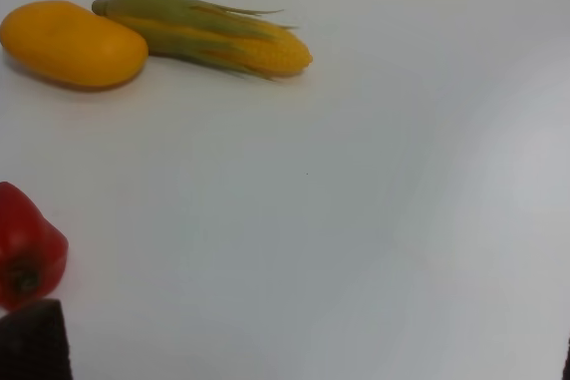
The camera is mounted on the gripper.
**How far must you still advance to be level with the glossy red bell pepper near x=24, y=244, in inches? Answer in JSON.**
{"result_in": 8.4}

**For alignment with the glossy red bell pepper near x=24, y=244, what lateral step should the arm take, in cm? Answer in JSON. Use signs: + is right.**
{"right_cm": -15.7}

